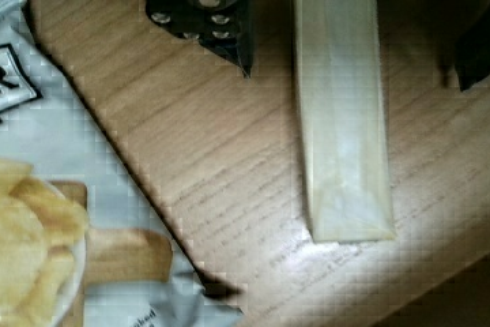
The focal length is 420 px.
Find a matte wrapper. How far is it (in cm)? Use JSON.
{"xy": [343, 123], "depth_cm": 15.4}
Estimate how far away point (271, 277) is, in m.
0.190
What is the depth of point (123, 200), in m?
0.170
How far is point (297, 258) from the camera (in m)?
0.189
